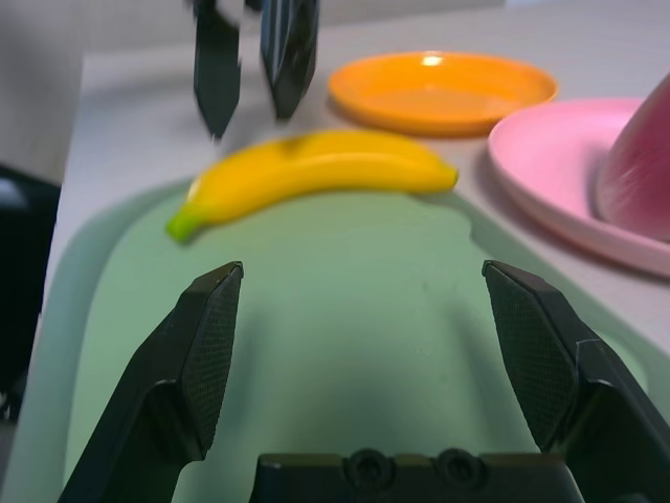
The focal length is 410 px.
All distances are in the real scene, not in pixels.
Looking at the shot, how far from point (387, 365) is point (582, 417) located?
0.078 m

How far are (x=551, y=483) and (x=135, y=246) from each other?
8.18 inches

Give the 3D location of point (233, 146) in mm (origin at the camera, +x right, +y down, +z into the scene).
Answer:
(-75, -82, 322)

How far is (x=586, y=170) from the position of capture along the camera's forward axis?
25.4cm

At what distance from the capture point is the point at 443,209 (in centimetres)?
22.8

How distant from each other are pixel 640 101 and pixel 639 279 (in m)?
0.183

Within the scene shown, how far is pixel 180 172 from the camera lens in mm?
290

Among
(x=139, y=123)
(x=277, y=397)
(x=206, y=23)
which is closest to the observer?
(x=277, y=397)

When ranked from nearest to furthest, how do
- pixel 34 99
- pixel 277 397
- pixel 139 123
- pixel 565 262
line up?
pixel 277 397 < pixel 565 262 < pixel 139 123 < pixel 34 99

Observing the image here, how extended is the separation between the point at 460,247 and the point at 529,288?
100 millimetres

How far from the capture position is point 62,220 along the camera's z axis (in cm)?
24.5

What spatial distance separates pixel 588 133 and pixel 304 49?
21.2cm

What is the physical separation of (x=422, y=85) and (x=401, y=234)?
10.44 inches

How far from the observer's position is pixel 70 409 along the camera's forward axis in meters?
0.141

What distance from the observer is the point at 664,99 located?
0.182 metres

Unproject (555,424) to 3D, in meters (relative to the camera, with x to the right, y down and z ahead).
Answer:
(0.046, 0.036, 0.084)

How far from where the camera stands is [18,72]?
76.2 cm

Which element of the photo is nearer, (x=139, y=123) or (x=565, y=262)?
(x=565, y=262)

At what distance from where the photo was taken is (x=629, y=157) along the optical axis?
194 mm

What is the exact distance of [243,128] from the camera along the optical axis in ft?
1.159

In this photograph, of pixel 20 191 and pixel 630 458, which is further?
pixel 20 191

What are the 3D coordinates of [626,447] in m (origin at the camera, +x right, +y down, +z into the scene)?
(0.052, 0.034, 0.071)

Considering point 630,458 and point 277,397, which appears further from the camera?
point 277,397
